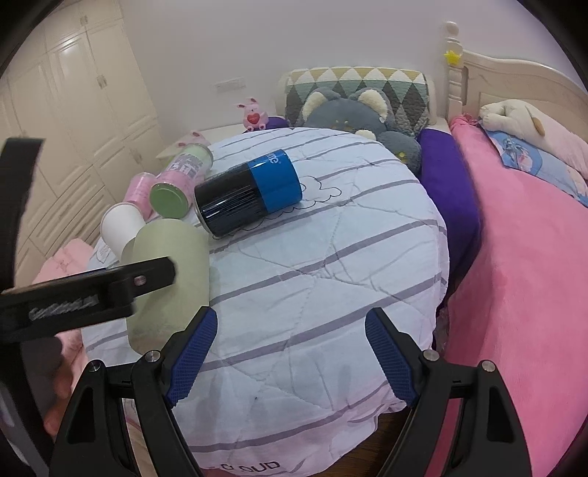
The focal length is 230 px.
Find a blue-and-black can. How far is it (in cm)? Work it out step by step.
Pixel: (254, 189)
Edges: (197, 215), (295, 171)
Span in pixels = sqrt((295 - 197)^2 + (215 - 171)^2) = 107 px
Actual span: about 10.8 cm
Depth = focal length * actual span / span in pixels = 230 * 10.8 / 107 = 23.2 cm
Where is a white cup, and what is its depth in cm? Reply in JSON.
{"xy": [123, 221], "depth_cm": 22.7}
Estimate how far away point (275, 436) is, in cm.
11.6
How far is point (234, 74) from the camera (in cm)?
107.5
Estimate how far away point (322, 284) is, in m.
0.182
